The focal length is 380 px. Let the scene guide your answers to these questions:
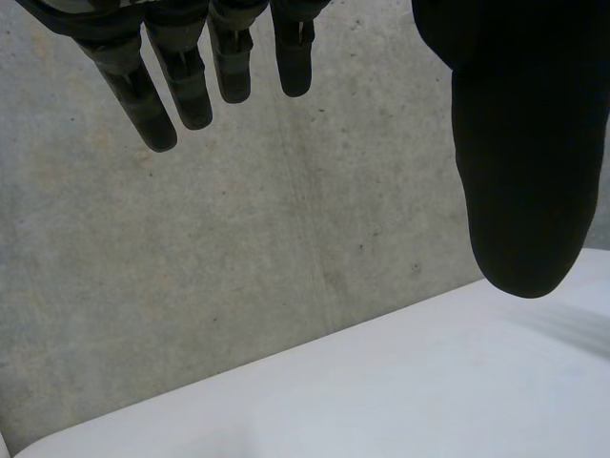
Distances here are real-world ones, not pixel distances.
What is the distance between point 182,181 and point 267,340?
0.331m

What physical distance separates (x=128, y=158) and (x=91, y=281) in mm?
211

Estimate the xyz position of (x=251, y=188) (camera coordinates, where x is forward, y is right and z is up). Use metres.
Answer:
(0.678, -0.099, 0.079)

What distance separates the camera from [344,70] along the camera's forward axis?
2.329 feet

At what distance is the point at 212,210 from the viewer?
66.1cm

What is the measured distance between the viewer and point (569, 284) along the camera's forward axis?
2.327 feet

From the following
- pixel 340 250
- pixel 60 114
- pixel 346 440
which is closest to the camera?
pixel 346 440

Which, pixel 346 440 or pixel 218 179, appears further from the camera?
pixel 218 179

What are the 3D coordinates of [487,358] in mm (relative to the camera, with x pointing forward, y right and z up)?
(540, 264, -183)

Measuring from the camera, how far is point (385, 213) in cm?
76.2

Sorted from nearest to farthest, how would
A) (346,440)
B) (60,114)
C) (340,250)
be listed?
(346,440), (60,114), (340,250)

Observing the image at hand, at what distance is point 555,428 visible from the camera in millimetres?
388

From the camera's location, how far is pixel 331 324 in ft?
2.454

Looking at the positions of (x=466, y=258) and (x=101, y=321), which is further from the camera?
(x=466, y=258)

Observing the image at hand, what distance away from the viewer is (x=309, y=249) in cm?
72.2

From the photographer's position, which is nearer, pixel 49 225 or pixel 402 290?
pixel 49 225

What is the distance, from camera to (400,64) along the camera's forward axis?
742 mm

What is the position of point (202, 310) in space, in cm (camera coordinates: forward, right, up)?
(67.1, -18.6, -14.1)

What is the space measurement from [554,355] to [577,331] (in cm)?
7.8

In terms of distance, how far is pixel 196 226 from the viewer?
656 mm

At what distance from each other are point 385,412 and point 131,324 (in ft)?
1.441

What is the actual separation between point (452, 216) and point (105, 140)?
68.5cm

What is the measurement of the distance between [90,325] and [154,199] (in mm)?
236
